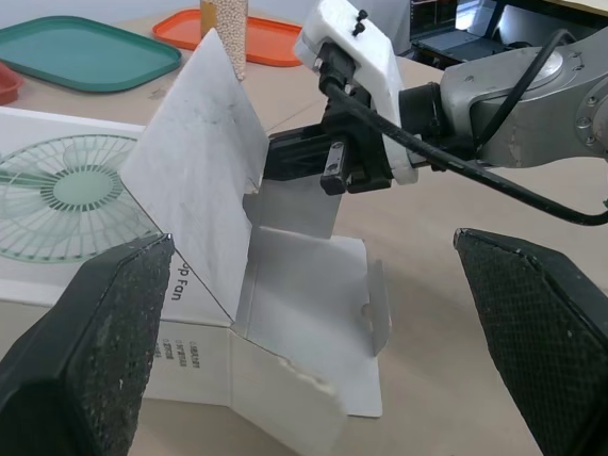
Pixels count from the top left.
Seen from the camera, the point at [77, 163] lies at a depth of 8.9 in.
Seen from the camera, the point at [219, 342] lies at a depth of 7.3 in.
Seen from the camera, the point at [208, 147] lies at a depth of 7.5 in.
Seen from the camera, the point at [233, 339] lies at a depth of 7.2 in.
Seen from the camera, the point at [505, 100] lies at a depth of 8.3 in.
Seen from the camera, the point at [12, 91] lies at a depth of 16.6 in.
